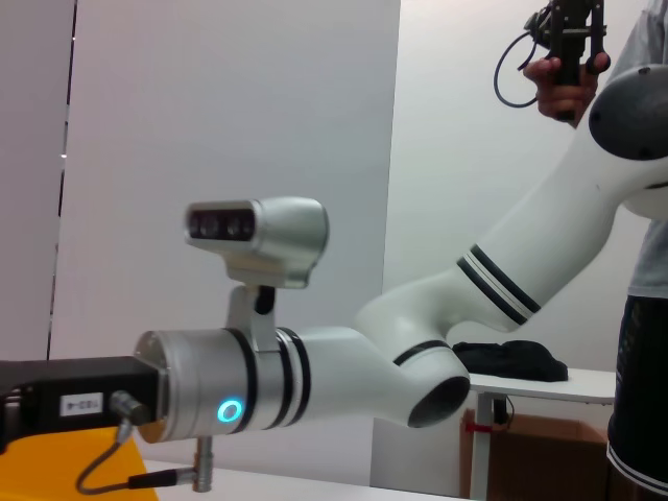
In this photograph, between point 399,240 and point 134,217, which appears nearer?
point 134,217

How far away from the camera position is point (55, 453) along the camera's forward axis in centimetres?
45.3

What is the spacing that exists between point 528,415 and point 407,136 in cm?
116.7

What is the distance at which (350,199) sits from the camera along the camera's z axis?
742mm

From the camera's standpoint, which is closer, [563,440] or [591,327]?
[563,440]

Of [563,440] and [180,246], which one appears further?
[563,440]

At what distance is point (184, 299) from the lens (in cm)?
75.9

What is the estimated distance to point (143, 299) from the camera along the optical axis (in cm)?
76.4

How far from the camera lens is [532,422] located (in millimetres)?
2253

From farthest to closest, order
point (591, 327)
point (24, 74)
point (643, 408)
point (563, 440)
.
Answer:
point (591, 327) → point (563, 440) → point (643, 408) → point (24, 74)

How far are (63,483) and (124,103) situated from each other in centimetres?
47.3

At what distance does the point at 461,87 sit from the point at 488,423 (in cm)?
131.7

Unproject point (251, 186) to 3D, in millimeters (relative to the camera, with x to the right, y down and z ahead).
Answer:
(-90, -80, 754)

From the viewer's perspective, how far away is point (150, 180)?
0.766 meters

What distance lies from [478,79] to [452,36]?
20.5 centimetres

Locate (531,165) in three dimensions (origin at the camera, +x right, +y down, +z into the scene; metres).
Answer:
(0.805, -0.347, 2.517)

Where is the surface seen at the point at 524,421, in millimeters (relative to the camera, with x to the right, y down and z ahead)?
(693, 590, 2252)

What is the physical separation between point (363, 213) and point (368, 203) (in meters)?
0.014

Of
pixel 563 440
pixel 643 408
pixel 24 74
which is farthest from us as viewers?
pixel 563 440

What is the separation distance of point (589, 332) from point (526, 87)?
100.0 cm

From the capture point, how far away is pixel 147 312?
76.3 cm

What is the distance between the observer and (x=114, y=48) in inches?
30.53

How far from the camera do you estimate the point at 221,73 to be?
2.501 feet
